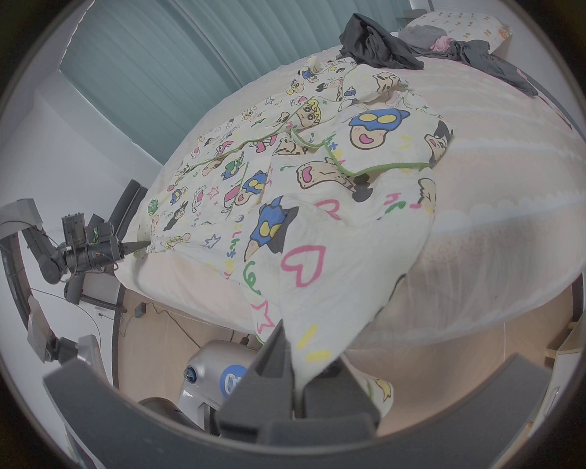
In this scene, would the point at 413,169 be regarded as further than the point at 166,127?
No

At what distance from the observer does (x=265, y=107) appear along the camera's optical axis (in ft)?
1.037

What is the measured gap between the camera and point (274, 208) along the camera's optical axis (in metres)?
0.134

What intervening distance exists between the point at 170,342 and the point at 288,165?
1052 millimetres

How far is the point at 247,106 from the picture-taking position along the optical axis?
43.4 cm

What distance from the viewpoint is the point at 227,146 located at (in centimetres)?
27.7

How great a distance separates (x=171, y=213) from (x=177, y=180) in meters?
0.146

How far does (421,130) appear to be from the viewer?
0.091 meters

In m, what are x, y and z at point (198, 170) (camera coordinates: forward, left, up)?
(0.273, 0.186, 0.128)

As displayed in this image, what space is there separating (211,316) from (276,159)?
0.194 meters

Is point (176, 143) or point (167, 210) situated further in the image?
point (176, 143)

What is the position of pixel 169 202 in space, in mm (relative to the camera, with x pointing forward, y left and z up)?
(294, 274, 72)

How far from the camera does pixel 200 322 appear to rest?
61.1cm

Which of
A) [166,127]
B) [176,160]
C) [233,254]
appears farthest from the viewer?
[166,127]

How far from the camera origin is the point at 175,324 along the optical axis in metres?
0.671

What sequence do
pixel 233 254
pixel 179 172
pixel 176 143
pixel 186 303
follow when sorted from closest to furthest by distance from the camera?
pixel 233 254
pixel 186 303
pixel 179 172
pixel 176 143

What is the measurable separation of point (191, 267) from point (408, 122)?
0.267 meters

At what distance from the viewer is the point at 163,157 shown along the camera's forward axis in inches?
69.02

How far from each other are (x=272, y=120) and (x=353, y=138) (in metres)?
0.196

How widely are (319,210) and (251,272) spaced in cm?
7.4

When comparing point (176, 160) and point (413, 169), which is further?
point (176, 160)

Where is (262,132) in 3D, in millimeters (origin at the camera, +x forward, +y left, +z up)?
(225, 48, 165)

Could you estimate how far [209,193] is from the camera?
0.718 ft
